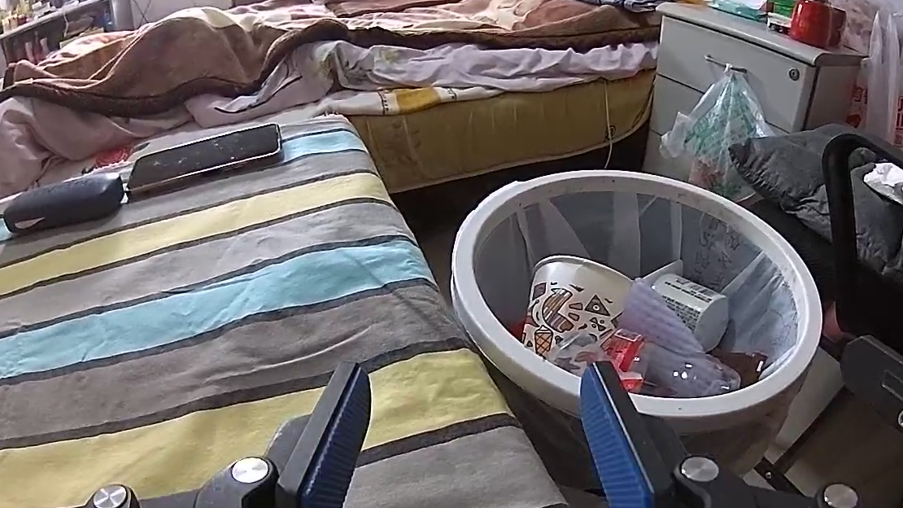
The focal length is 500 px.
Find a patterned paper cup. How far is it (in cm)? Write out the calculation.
Position in the image: (567, 304)
Edge pixels: (530, 294), (614, 327)
Apparent size = √((614 - 530)² + (327 - 294)²) = 90 px
Physical size ≈ 5.5 cm
Distance from the camera = focal length × physical size / apparent size = 500 × 5.5 / 90 = 30.6 cm
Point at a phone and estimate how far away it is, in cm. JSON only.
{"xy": [205, 157], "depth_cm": 41.8}
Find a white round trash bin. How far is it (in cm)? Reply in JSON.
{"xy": [803, 291], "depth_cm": 27.4}
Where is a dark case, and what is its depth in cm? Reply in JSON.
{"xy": [64, 202], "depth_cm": 33.2}
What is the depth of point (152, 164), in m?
0.411
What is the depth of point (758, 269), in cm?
33.4
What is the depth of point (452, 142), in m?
0.938
